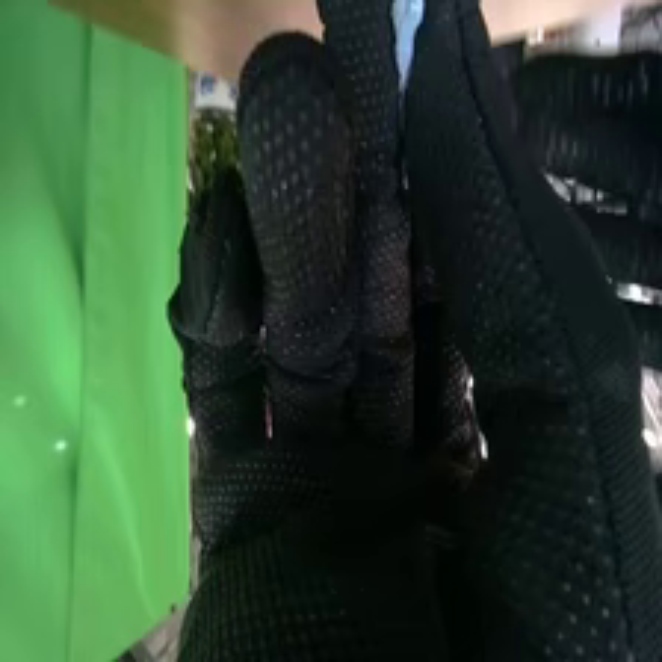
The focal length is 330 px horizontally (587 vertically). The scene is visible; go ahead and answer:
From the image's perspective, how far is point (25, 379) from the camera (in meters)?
0.867

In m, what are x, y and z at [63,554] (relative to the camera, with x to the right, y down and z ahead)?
(-0.796, 0.374, 0.972)

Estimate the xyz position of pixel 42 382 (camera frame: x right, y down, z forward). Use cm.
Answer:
(-78.6, 8.3, 89.1)

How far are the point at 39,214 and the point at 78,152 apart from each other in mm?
128

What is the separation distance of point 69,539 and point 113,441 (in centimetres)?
21.4

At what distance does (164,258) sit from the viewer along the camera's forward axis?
1.027m

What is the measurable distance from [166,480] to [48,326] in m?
0.412

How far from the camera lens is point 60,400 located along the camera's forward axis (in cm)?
92.2

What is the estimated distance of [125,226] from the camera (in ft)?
3.108

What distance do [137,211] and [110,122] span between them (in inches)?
5.67

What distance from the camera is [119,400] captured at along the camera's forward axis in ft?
3.189

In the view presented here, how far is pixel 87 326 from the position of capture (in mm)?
903

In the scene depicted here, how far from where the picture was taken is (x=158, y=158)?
0.998m

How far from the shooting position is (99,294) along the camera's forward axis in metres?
0.913

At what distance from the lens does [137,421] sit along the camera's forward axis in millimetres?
1010

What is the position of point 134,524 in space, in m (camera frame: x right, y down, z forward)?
(-0.629, 0.348, 1.042)

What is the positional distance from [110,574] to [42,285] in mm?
525

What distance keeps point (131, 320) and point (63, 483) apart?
32.2cm
